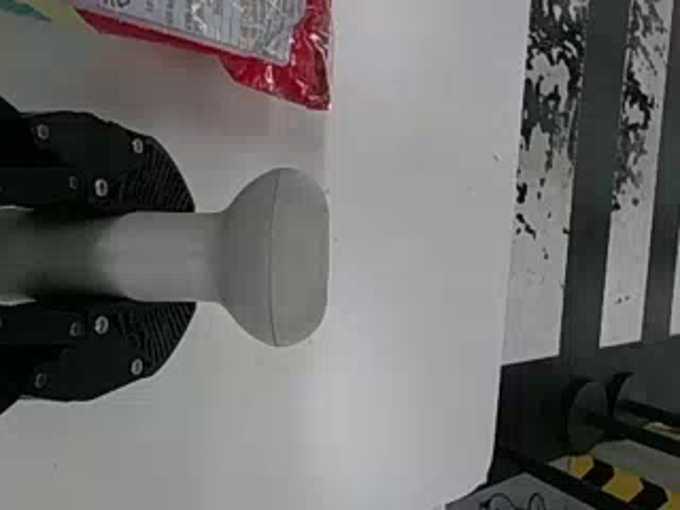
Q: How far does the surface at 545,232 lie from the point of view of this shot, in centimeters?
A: 175.6 cm
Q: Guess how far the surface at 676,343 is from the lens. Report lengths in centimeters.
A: 251.8 cm
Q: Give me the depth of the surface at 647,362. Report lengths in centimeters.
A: 233.6 cm
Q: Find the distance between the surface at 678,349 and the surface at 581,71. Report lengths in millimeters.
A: 1728 mm
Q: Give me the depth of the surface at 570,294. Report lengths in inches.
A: 74.2 in
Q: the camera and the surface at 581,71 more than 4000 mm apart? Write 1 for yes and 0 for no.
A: 0
